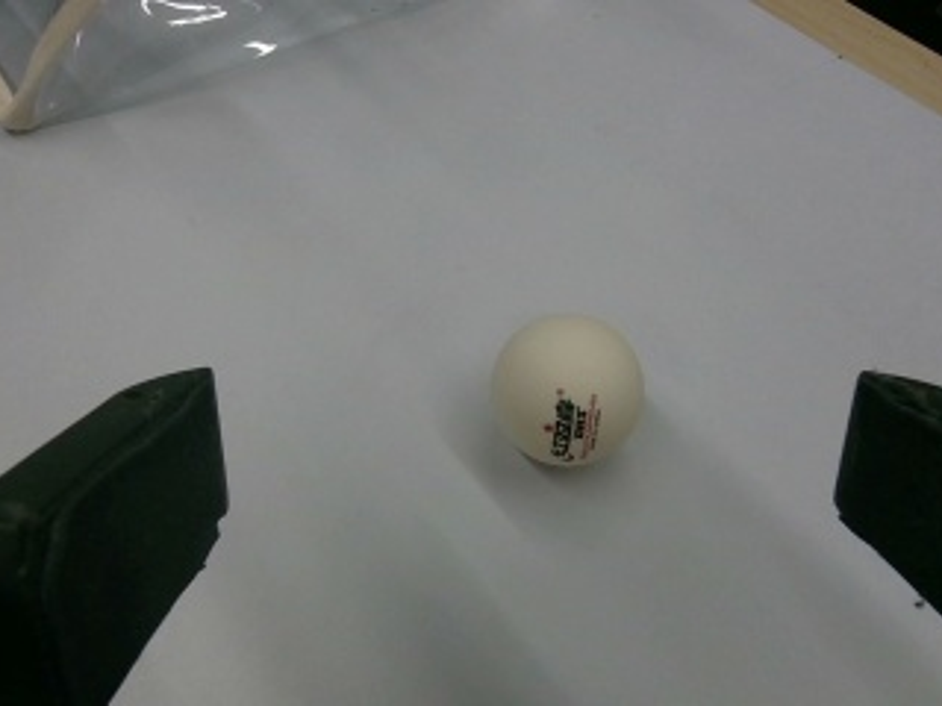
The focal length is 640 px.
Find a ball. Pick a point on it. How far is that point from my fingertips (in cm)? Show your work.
Where the fingertips would meet: at (526, 389), depth ≈ 11.2 cm
Ball: at (569, 392), depth ≈ 15.0 cm
Ahead = object depth - fingertip depth = 15.0 - 11.2 = 3.8 cm
Right of the fingertips ≈ 1.3 cm
Down from the fingertips ≈ 0.3 cm
Distance = sqrt(ahead^2 + right^2 + down^2) = sqrt(3.8^2 + 1.3^2 + 0.3^2) = 4.0 cm
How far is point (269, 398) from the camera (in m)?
0.179
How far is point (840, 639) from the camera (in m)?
0.158
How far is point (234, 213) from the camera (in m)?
0.215
